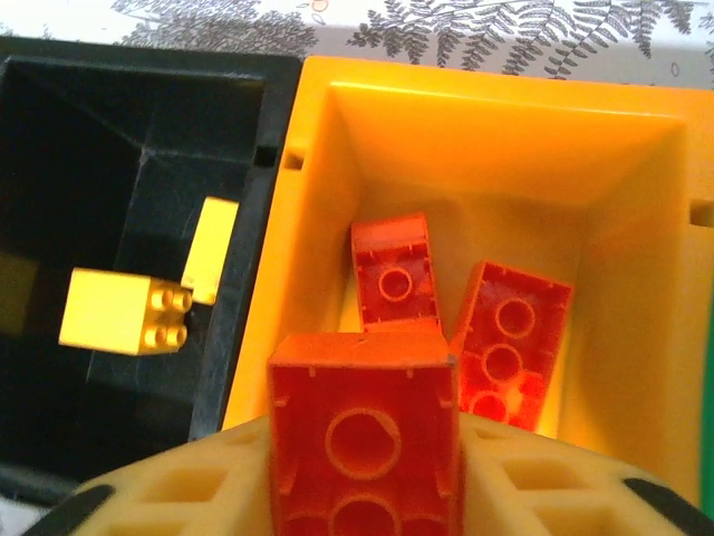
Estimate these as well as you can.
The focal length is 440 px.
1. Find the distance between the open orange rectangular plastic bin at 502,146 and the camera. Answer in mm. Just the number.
146
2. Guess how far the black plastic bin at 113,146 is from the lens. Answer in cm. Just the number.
20.8
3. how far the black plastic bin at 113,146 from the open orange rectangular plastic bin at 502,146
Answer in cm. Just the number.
17.9
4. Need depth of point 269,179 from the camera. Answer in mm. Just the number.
131
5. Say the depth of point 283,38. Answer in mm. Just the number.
229
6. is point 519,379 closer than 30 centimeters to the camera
Yep.
